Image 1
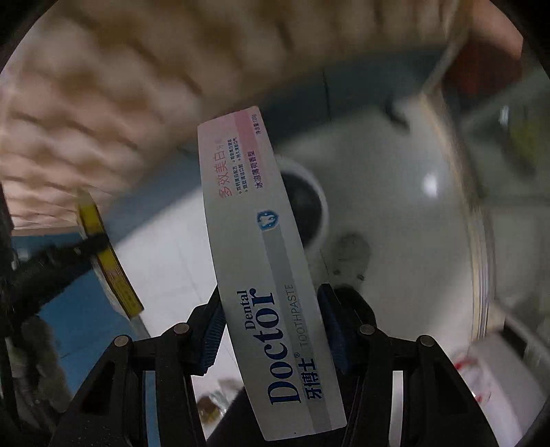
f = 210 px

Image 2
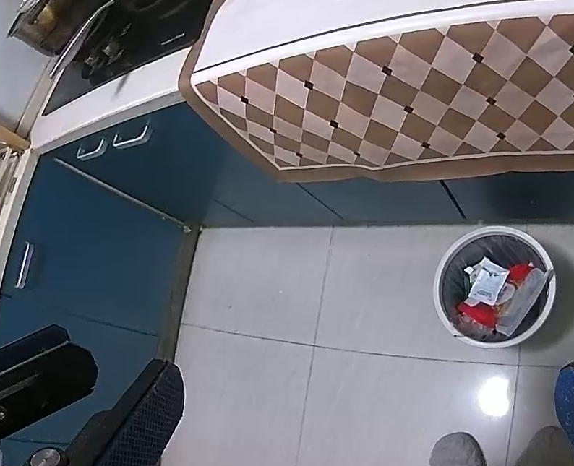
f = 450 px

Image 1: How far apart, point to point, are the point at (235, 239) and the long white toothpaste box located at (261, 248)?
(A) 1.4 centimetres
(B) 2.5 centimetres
A

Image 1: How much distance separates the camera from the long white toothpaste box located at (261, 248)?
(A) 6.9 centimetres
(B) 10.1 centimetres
B

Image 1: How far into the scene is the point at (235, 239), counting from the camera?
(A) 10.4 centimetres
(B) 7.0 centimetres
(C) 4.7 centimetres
A

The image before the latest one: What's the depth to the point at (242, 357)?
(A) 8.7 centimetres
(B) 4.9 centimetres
A

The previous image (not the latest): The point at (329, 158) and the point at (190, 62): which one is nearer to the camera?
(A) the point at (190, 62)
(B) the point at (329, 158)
A

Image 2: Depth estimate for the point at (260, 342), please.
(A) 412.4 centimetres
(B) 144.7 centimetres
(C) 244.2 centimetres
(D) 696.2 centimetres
B

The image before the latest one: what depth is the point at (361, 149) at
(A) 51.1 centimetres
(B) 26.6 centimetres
A

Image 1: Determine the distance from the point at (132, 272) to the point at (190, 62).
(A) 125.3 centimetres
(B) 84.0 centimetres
A

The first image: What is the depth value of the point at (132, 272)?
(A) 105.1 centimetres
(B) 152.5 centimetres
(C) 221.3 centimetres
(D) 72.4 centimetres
A

